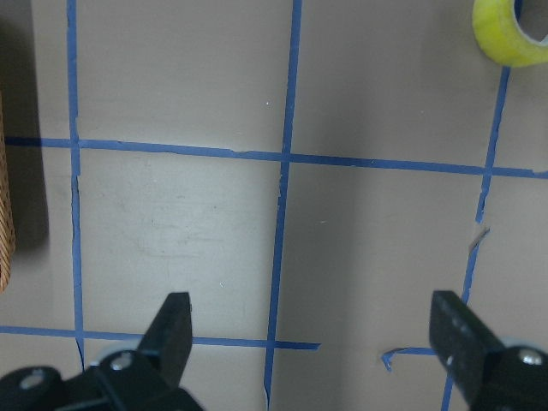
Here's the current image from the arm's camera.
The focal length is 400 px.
the point at [322, 293] camera distance	0.469 m.
distance from camera to the point at [223, 47]	0.436 m.
distance camera to the point at [280, 156]	0.450 m.
distance camera to the point at [417, 99]	0.451 m.
direct distance the point at [56, 285]–the point at [301, 199]	0.301 m.
